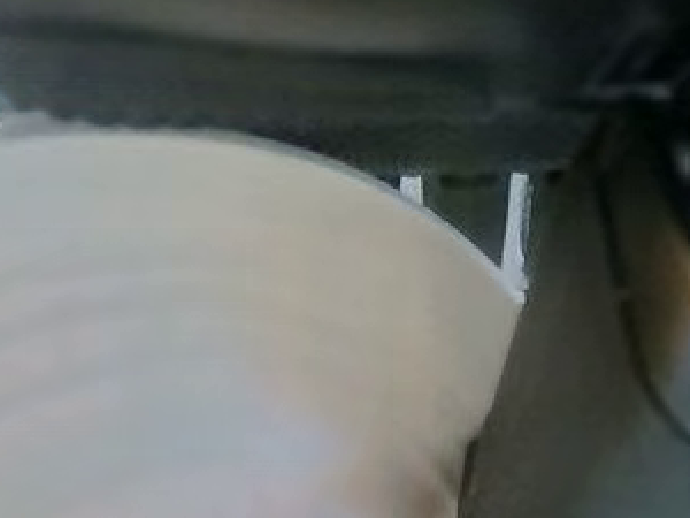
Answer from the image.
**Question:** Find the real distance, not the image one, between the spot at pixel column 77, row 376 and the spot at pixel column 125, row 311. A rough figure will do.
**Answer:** 0.01 m

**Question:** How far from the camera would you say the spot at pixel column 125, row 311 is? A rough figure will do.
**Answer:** 0.08 m

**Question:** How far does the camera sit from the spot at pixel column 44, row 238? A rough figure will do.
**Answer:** 0.07 m

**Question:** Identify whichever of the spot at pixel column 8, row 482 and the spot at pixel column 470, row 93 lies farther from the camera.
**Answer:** The spot at pixel column 8, row 482

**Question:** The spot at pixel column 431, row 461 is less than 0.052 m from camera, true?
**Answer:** No

